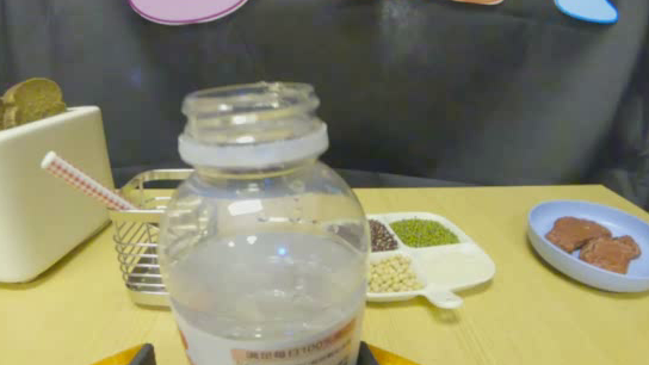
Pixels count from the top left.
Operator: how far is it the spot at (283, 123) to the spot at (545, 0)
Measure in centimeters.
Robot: About 74.3 cm.
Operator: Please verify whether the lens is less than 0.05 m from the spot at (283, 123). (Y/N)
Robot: N.
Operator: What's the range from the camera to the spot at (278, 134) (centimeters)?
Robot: About 9.0 cm.
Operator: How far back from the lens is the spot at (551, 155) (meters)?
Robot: About 0.654 m.
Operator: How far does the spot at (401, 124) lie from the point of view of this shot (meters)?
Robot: About 0.654 m.
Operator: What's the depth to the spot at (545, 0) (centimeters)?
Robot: About 56.4 cm.
